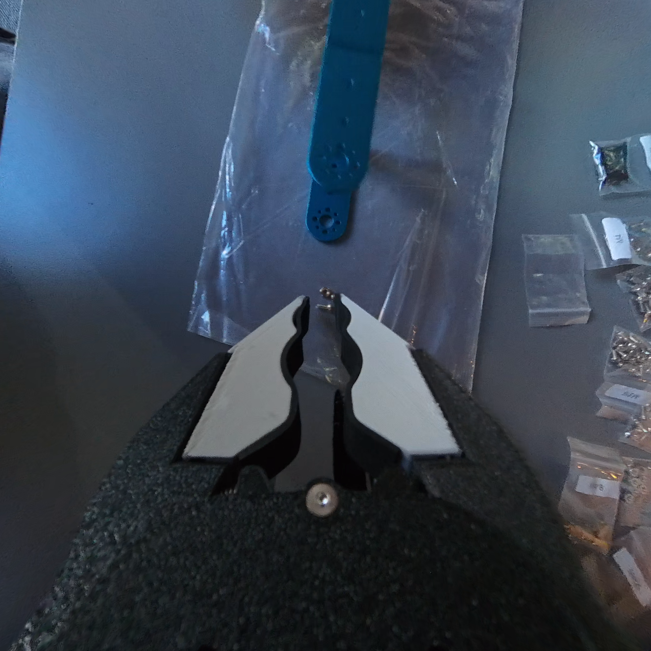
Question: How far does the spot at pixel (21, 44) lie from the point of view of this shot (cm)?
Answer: The camera is 16.1 cm from the spot at pixel (21, 44).

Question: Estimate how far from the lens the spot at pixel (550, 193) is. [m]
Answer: Close to 0.183 m.

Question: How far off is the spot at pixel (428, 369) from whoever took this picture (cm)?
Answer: 8.7 cm.

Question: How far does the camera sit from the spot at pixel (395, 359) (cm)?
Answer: About 9.1 cm from the camera.

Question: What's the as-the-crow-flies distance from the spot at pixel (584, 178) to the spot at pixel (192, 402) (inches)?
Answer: Around 10.6 in, point to point.

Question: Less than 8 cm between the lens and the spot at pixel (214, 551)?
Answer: Yes.

